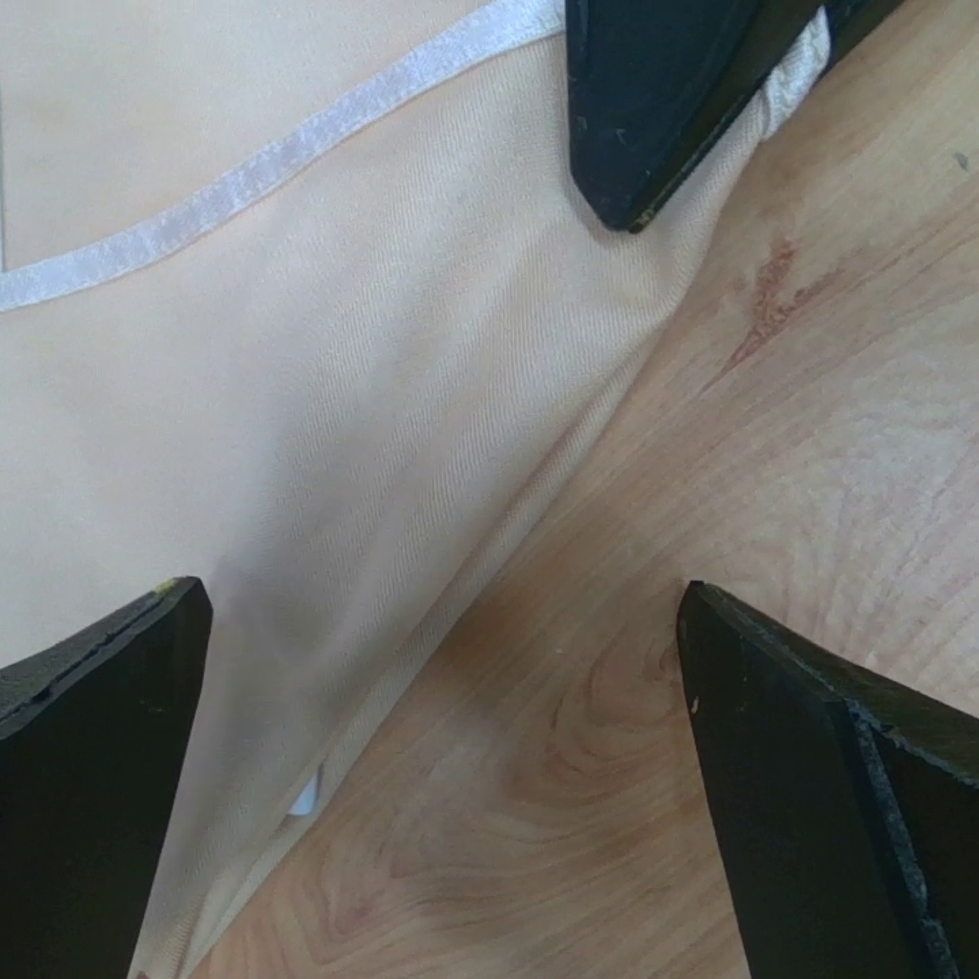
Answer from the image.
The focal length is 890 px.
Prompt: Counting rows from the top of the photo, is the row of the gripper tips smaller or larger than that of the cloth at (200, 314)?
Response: larger

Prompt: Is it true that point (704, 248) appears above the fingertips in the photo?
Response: yes

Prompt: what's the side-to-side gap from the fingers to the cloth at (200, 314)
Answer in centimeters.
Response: left: 5.1 cm

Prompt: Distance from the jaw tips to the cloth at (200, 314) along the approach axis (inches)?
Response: 2.6 in

